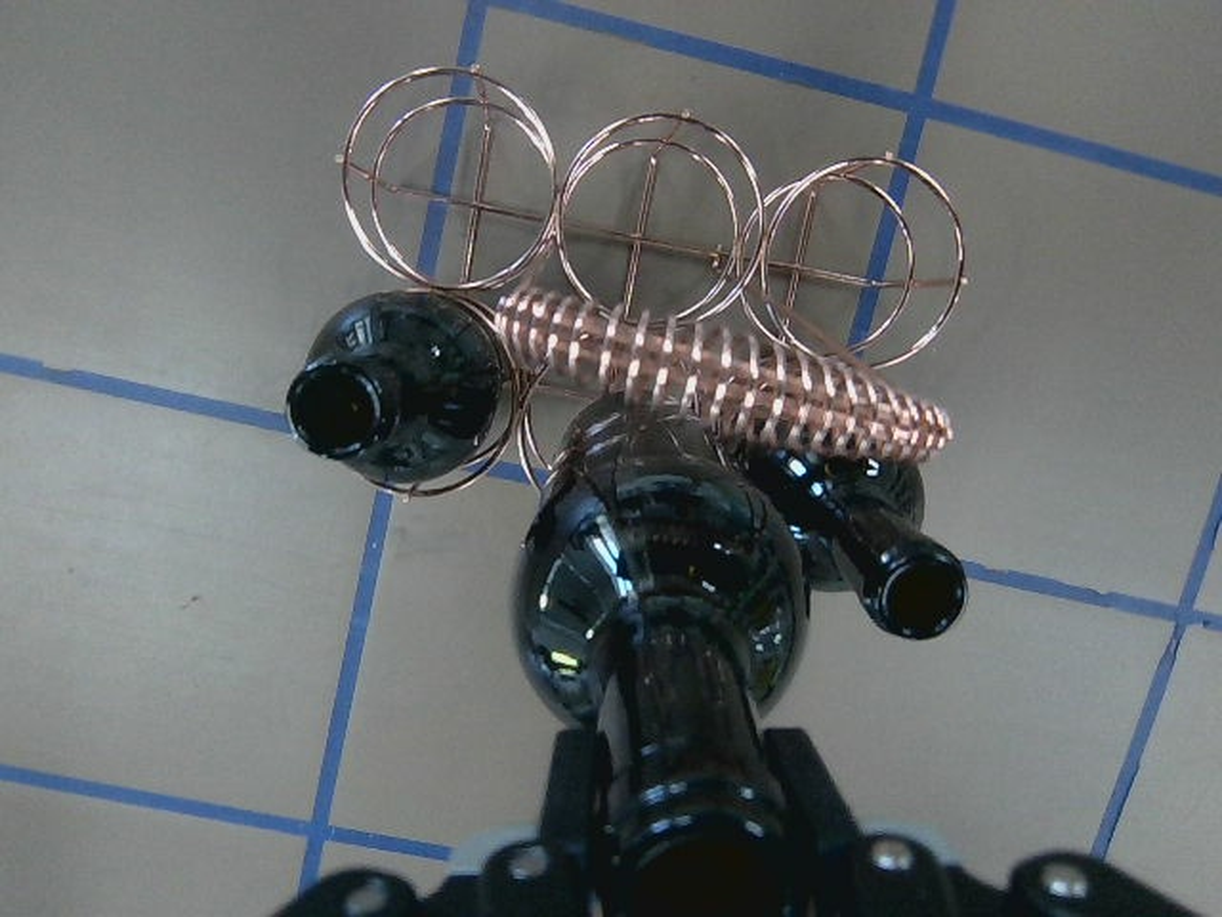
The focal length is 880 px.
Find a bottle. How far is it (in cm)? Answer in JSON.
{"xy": [396, 390], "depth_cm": 24.2}
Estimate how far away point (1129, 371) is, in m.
0.502
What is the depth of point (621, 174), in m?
0.470
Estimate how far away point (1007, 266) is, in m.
0.488
